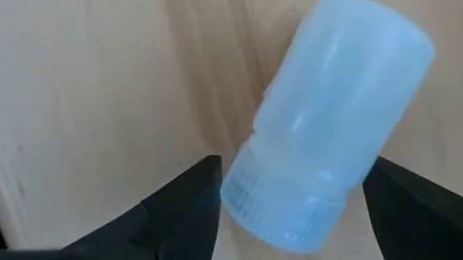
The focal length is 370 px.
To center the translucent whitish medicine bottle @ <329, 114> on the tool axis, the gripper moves 0.005 m to the right and 0.022 m up.
